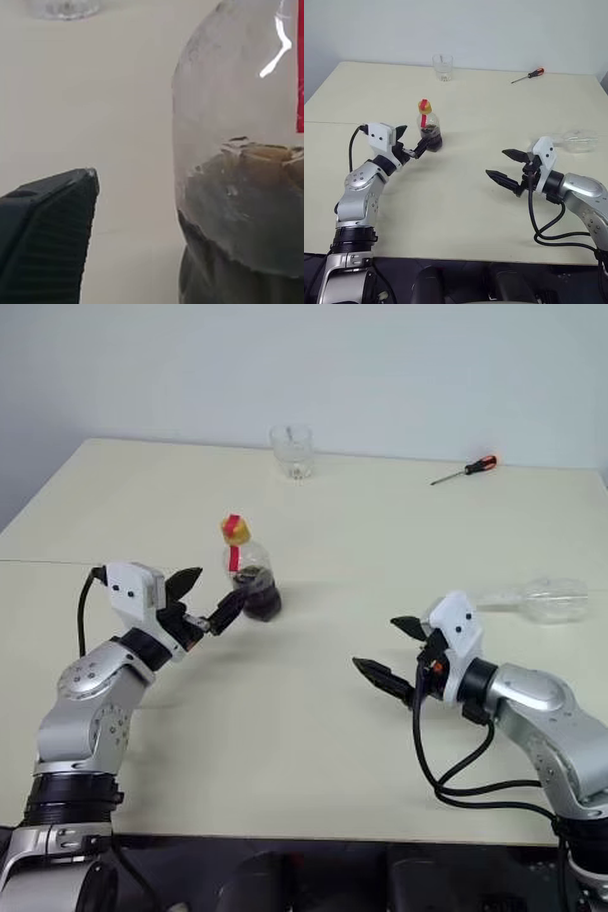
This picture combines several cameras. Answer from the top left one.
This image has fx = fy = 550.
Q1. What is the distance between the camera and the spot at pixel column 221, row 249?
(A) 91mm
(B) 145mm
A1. (B)

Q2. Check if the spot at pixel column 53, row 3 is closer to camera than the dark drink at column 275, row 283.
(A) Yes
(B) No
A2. (B)

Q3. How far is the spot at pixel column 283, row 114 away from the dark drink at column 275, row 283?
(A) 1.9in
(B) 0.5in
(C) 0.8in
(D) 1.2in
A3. (A)

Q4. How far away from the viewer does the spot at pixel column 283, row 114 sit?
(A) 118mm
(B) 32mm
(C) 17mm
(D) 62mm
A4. (A)

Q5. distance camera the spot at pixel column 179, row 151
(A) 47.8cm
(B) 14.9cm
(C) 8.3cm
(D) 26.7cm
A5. (B)

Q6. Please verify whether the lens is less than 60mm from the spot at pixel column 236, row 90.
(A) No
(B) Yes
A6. (A)

